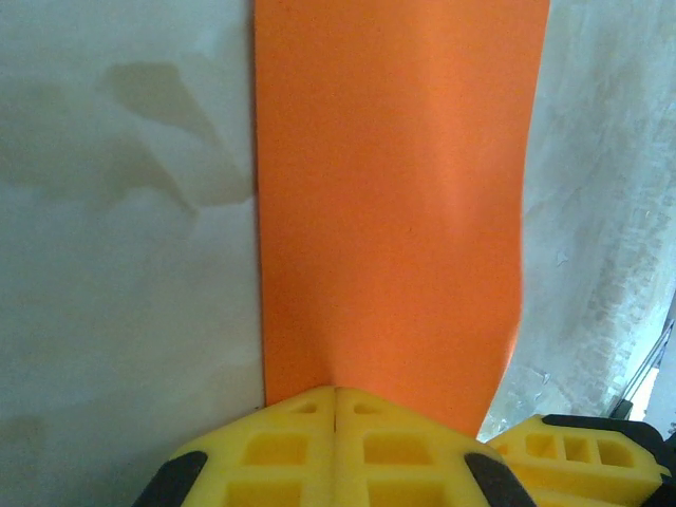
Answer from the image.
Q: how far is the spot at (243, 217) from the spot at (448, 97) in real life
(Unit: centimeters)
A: 5.7 centimeters
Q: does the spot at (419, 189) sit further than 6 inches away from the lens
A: no
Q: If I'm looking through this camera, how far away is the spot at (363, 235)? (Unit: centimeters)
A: 8.7 centimeters
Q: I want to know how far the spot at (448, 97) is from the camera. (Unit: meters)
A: 0.094 meters
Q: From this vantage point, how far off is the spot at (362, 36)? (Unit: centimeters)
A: 7.2 centimeters
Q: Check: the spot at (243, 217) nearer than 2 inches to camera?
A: no
